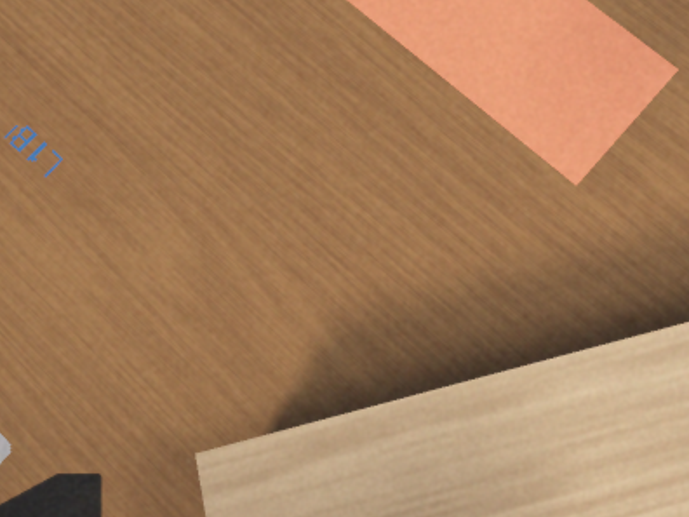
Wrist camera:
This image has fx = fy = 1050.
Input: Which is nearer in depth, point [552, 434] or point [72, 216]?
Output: It looks like point [552, 434] is nearer.
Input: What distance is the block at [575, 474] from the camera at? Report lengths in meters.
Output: The block at [575, 474] sits about 0.22 m away.
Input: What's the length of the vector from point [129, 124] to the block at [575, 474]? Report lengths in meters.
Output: They're about 0.16 m apart.
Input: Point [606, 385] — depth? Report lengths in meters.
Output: Point [606, 385] sits about 0.22 m away.
